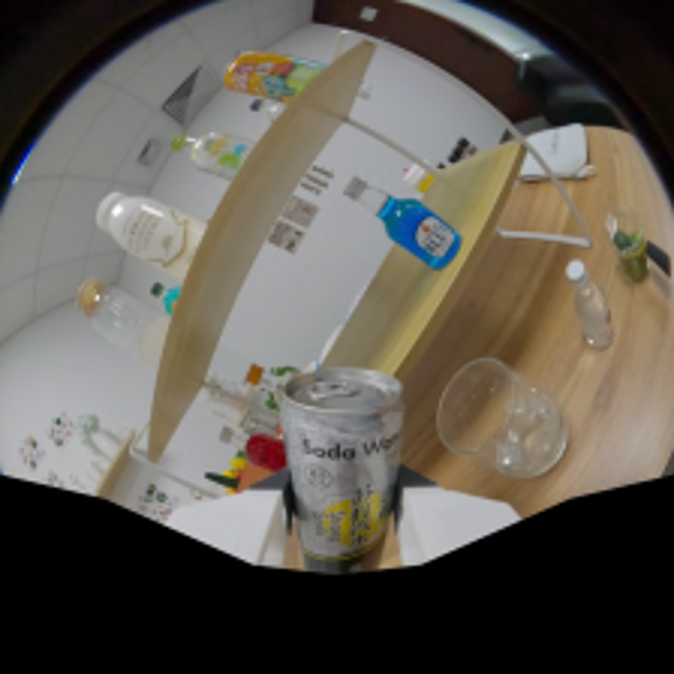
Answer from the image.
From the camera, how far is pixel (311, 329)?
The camera is 209.0 cm from pixel (311, 329).
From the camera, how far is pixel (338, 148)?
The camera is 161.5 cm from pixel (338, 148).
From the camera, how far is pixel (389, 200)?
The camera is 17.9 cm from pixel (389, 200).
